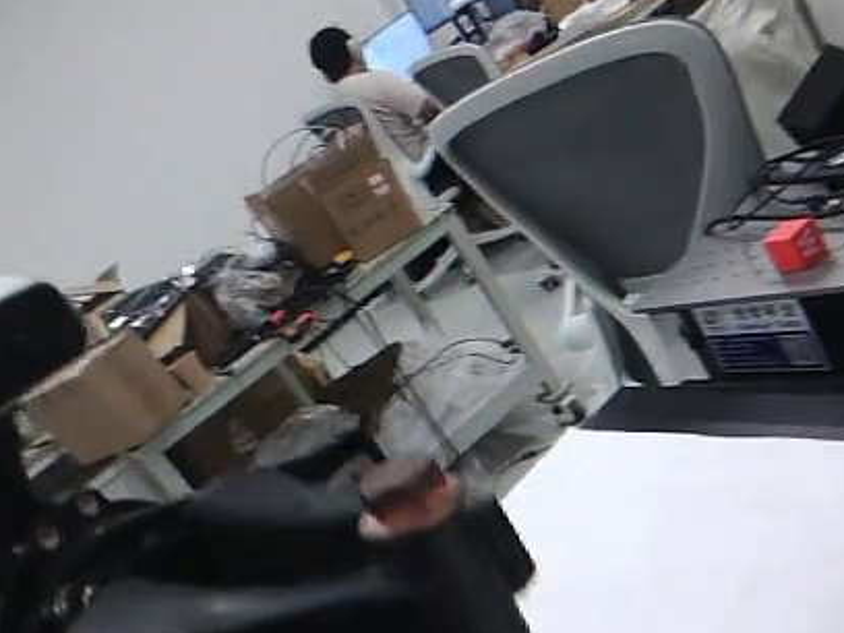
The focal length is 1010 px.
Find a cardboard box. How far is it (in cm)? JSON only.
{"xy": [114, 398], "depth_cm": 194.7}
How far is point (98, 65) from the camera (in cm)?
319.2
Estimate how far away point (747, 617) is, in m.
0.560
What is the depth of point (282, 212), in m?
2.215
